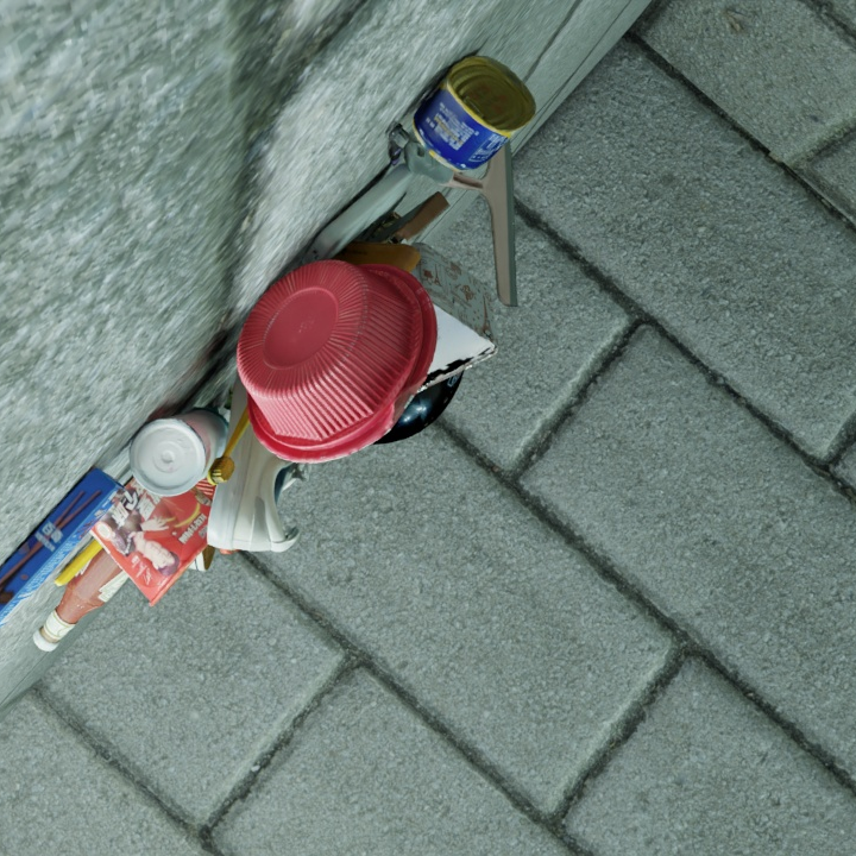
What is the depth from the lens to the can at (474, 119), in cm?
89.4
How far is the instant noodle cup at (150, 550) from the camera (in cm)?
118.6
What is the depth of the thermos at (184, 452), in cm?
103.5
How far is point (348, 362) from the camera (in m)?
0.880
